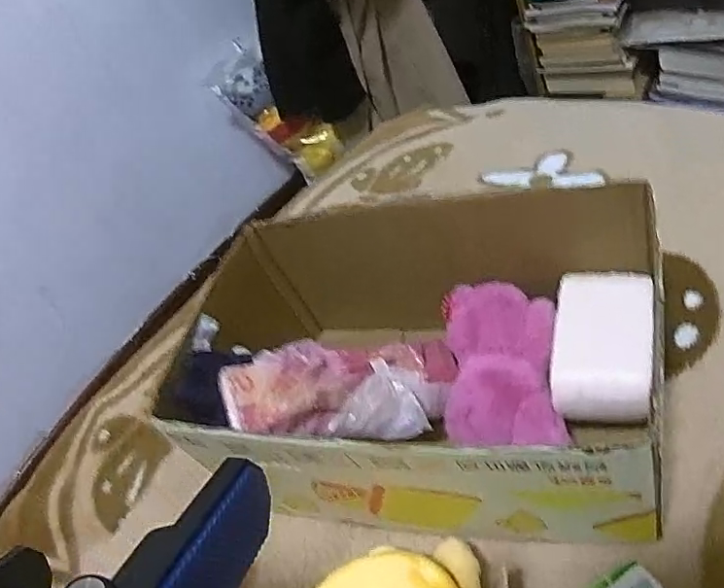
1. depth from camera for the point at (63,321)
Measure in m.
1.185 m
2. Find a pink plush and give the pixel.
(501,364)
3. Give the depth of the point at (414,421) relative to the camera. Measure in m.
0.316 m
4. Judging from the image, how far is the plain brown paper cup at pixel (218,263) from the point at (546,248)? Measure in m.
not in this picture
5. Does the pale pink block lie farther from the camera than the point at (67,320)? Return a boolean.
false
